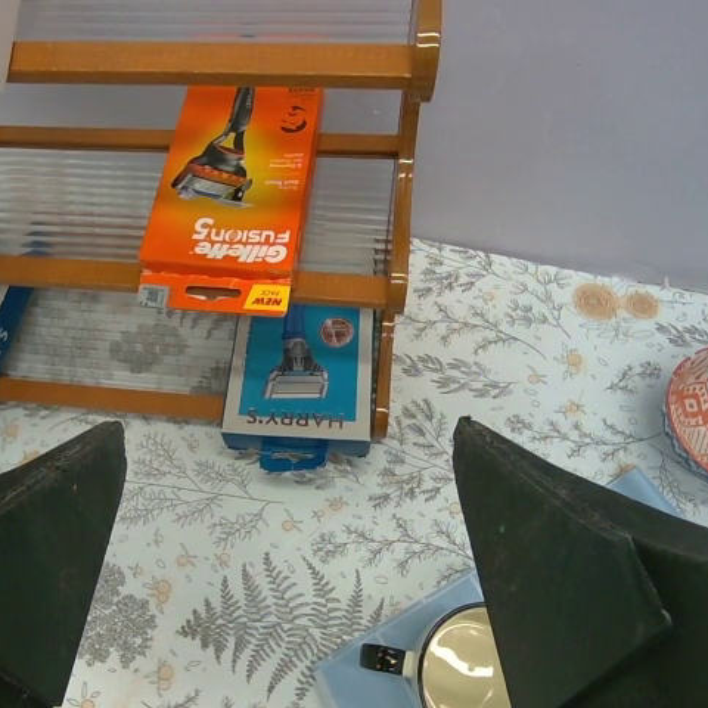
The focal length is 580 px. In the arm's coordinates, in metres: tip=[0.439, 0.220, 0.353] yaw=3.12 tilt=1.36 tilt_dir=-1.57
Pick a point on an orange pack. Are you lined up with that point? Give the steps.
Orange pack: at (220, 251)
Spot straight below the gripper: (330, 587)
Offset right in the picture ≈ -0.059 m
Offset up in the picture ≈ 0.178 m
Picture right, in the arm's axes = (cos(yaw), sin(yaw)) = (cos(3.12), sin(3.12)) = (-1.000, 0.022)
Picture up, in the arm's axes = (-sin(yaw), cos(yaw)) = (-0.022, -1.000)
Move = offset right × picture right + offset up × picture up = -0.059 × (-1.000, 0.022) + 0.178 × (-0.022, -1.000) = (0.055, -0.179) m
Target = tip + move = (0.439, 0.220) + (0.055, -0.179) = (0.494, 0.041) m
Distance to move = √(0.055² + (-0.179)²) = 0.187 m
Lined up (within 0.02 m)? 0.187 ≥ 0.02, so no
